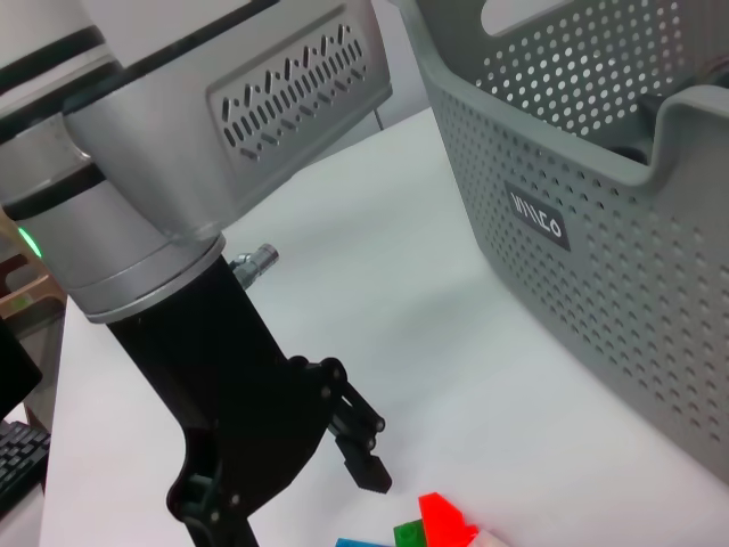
1. i need the depth for the point at 171,266
Report lengths in millimetres.
222
2. i need the depth for the point at 272,329
Report lengths in millimetres.
516
3. i need the depth for the point at 324,400
Report lengths in millimetres.
279
4. i need the depth for the point at 357,108
Report lengths in millimetres.
239
5. i need the depth for the point at 490,367
Report lengths in millimetres.
406
